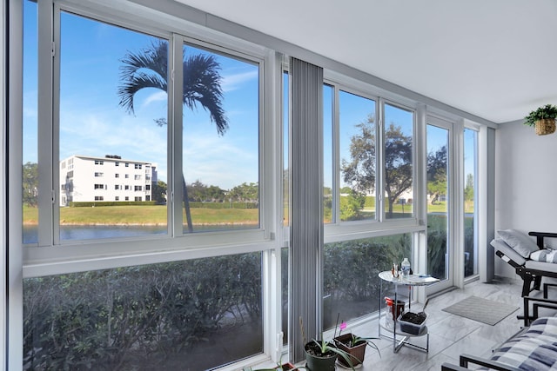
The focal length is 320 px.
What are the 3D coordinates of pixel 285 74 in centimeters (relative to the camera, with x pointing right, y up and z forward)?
(6, 96, 274)

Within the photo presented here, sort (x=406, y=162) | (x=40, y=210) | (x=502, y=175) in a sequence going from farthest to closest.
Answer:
(x=502, y=175) > (x=406, y=162) > (x=40, y=210)

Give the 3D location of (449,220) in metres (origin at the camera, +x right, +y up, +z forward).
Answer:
(2.53, -0.52, 4.69)

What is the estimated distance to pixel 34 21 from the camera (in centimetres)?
175

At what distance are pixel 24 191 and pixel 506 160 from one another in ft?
20.4

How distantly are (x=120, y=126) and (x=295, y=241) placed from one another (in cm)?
151

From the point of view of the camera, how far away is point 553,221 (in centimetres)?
474

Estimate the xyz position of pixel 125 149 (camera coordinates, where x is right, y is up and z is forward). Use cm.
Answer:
(-99, 23, 205)

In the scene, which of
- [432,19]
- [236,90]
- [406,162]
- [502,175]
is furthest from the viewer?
[502,175]

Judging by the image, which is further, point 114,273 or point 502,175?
point 502,175

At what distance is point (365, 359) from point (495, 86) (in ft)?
10.3

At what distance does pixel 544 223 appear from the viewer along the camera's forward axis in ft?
15.8

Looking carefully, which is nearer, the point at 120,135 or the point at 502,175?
the point at 120,135

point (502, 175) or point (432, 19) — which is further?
point (502, 175)

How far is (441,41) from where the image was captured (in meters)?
2.44

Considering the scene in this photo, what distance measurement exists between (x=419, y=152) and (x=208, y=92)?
2.93 meters

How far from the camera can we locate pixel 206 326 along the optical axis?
2.37 metres

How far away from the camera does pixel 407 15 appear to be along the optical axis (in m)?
2.09

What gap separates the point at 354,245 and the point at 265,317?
1.31 meters

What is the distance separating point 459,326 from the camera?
3.37 m

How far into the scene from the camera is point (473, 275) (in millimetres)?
5219

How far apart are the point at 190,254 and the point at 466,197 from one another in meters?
4.56

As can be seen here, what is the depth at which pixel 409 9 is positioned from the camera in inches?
79.5
